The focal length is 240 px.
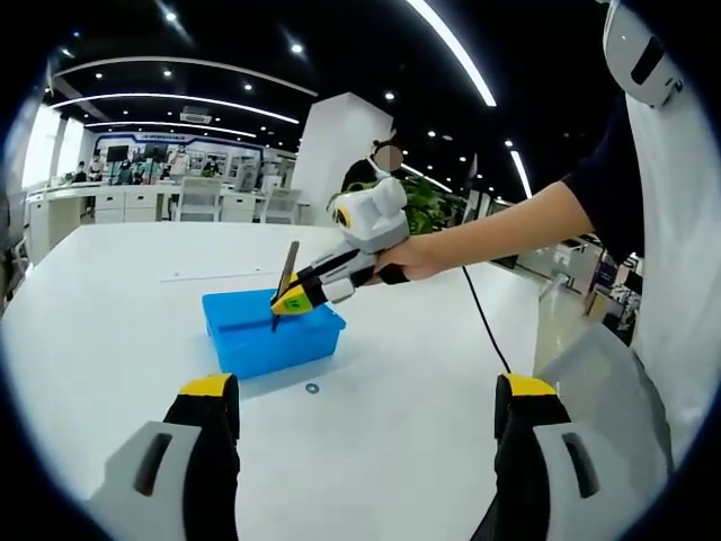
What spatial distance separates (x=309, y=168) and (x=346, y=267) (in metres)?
3.53

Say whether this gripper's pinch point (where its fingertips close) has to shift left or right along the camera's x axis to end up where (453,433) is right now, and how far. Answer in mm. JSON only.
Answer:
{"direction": "right", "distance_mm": 96}

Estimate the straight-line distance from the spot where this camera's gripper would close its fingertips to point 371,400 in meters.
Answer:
0.16

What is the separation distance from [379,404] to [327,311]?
0.15m

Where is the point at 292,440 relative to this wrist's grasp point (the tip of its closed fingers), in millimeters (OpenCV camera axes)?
(-70, 96, 54)

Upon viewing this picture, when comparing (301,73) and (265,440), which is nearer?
(265,440)

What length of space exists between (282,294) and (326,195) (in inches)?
122.34

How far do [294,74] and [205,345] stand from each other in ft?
13.36

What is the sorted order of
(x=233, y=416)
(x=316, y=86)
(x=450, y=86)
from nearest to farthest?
(x=233, y=416), (x=450, y=86), (x=316, y=86)

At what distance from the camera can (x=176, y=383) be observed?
0.17 m

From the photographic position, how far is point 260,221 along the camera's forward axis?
263.8cm

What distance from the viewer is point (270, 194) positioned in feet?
8.51

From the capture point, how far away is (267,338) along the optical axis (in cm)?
22.7

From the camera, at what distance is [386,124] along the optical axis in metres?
3.47

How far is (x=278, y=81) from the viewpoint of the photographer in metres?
2.77

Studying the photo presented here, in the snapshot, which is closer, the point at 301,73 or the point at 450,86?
the point at 450,86

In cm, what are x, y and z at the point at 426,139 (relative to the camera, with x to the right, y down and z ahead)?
(122.3, -263.1, 411.8)

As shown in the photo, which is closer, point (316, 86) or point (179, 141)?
point (316, 86)

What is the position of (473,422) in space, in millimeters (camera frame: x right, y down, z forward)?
(133, 185, 226)

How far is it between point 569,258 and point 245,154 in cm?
853.8

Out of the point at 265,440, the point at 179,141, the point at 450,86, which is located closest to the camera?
the point at 265,440

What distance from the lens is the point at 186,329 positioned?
0.840 ft

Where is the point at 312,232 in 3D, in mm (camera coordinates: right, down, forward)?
(-251, -184, 1112)

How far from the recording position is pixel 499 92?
2.03 meters

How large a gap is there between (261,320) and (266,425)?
0.605ft

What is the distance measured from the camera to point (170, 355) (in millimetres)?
202

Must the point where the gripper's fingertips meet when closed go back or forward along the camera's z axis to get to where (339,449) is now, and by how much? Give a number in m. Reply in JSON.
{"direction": "forward", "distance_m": 0.057}
